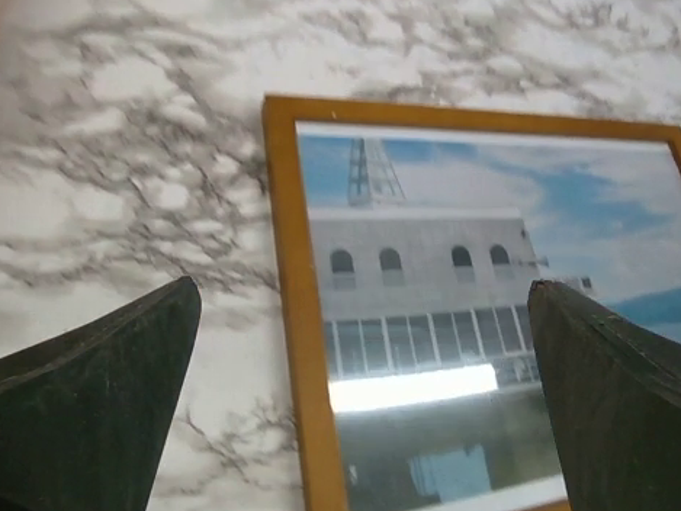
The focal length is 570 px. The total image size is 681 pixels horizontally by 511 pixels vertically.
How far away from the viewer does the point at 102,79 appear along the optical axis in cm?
41.7

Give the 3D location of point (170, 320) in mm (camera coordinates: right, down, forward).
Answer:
(-38, 15, 134)

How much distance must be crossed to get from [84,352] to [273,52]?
0.414 metres

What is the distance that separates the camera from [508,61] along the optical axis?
55.0 cm

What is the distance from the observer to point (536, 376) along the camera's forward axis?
42.4 centimetres

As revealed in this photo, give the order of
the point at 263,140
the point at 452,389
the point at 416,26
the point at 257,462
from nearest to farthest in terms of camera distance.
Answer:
the point at 257,462 < the point at 452,389 < the point at 263,140 < the point at 416,26

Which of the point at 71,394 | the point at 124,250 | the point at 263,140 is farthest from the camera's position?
the point at 263,140

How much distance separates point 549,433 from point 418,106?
0.280 metres

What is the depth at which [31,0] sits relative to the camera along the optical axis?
1.392 feet

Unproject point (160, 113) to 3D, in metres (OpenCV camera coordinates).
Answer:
(-0.130, -0.103, 0.419)

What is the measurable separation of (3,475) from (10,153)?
1.177ft

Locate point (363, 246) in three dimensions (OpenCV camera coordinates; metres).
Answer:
(0.018, -0.007, 0.421)

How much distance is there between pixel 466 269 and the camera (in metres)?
0.442

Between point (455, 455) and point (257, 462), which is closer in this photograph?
point (257, 462)

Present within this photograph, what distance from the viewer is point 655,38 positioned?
64.4 centimetres

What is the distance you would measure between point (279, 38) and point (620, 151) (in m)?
0.345

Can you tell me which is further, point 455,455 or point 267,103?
point 267,103

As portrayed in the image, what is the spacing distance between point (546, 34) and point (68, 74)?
463 mm

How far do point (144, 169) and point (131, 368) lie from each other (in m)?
0.312

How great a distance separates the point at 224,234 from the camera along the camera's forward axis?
40.0cm

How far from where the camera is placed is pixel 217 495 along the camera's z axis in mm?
340

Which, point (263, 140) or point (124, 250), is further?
point (263, 140)

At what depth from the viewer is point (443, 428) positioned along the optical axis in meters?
0.390
